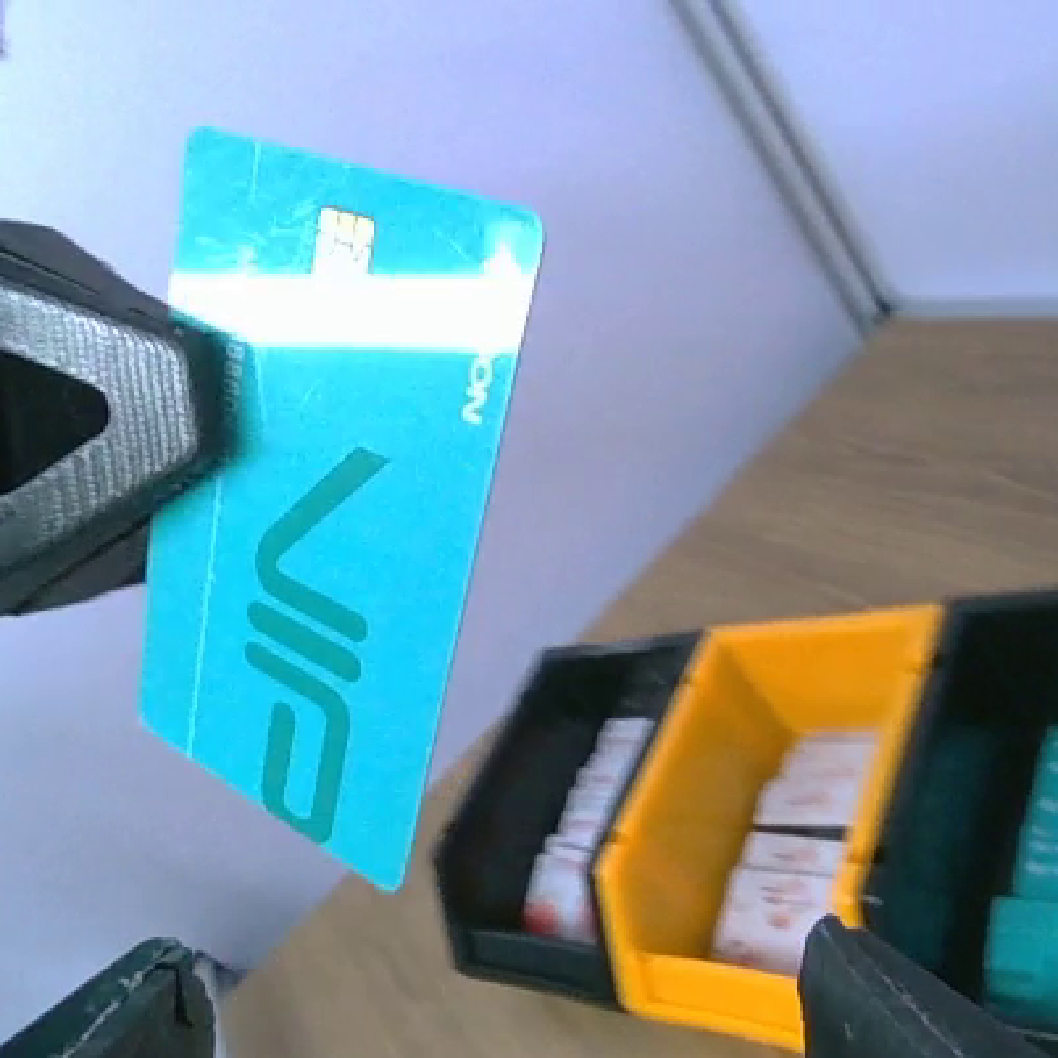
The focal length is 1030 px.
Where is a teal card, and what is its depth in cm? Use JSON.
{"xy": [361, 290], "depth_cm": 11.5}
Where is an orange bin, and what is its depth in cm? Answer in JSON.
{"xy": [767, 682], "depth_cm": 50.6}
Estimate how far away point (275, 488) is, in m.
0.130
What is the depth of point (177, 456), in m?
0.129
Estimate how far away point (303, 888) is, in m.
0.782
